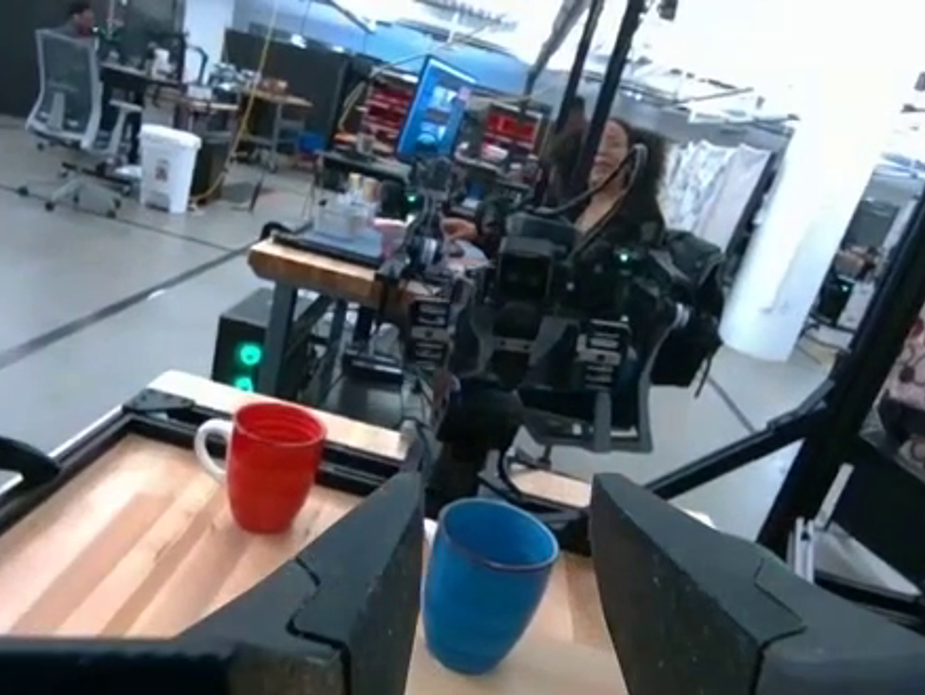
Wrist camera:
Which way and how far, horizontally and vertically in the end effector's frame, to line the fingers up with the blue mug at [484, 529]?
1.2 cm right / 22.2 cm down.
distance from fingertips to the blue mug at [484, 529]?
41.7 cm.
